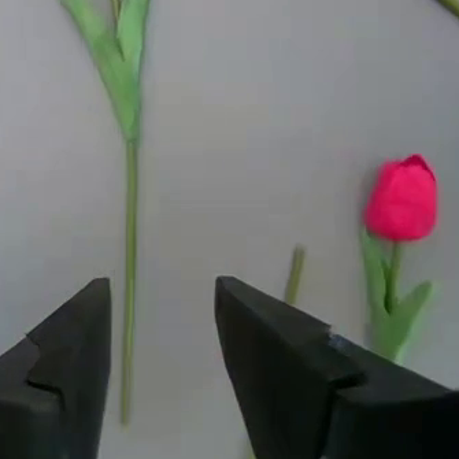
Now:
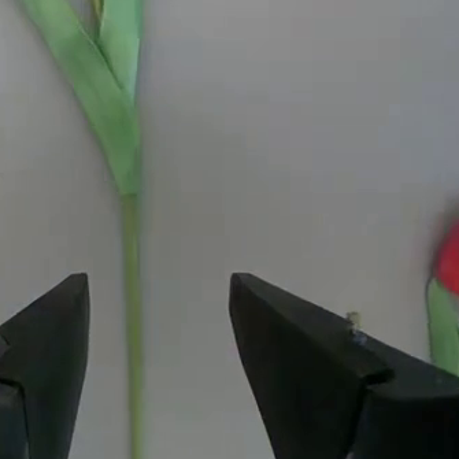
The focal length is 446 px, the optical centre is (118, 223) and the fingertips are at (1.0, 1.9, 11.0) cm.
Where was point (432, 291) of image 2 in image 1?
[363, 237]
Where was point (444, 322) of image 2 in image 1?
[373, 261]
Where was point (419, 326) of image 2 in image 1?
[356, 267]
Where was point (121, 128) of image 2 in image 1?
[127, 89]
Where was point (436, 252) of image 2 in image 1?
[367, 206]
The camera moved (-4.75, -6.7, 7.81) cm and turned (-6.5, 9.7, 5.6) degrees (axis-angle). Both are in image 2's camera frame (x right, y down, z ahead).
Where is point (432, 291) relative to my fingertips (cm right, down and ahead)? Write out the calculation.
In image 1: (363, 237)
Lens distortion: small
Corrected for the turn = (363, 237) rotated by (6.5, -9.7, -5.6) degrees = (271, 168)
Shift in x = 271 - 432 = -161 px
Pixels from centre = 271 - 118 = 153 px
Depth = (focal length · move right - pixels from centre · move ahead) / shift = (446 · (-4.75) - 153 · 7.81) / (-161) = (-2118.5 - 1194.93) / (-161) = -3313.43 / (-161) = 20.6 cm
Right of the camera ≈ 14.7 cm
Down from the camera ≈ 3.2 cm
From the fingertips = (right, down, depth) - fingertips = (14.7, 3.2, 20.6) - (1.0, 1.9, 11.0) = (13.7, 1.3, 9.6) cm
Between the fingers? no
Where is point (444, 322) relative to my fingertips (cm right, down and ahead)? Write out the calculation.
In image 1: (373, 261)
Lens distortion: small
Corrected for the turn = (373, 261) rotated by (6.5, -9.7, -5.6) degrees = (281, 190)
Shift in x = 281 - 444 = -163 px
Pixels from centre = 281 - 118 = 163 px
Depth = (focal length · move right - pixels from centre · move ahead) / shift = (446 · (-4.75) - 163 · 7.81) / (-163) = (-2118.5 - 1273.03) / (-163) = -3391.53 / (-163) = 20.8 cm
Right of the camera ≈ 15.4 cm
Down from the camera ≈ 4.7 cm
From the fingertips = (right, down, depth) - fingertips = (15.4, 4.7, 20.8) - (1.0, 1.9, 11.0) = (14.4, 2.8, 9.8) cm
Between the fingers? no
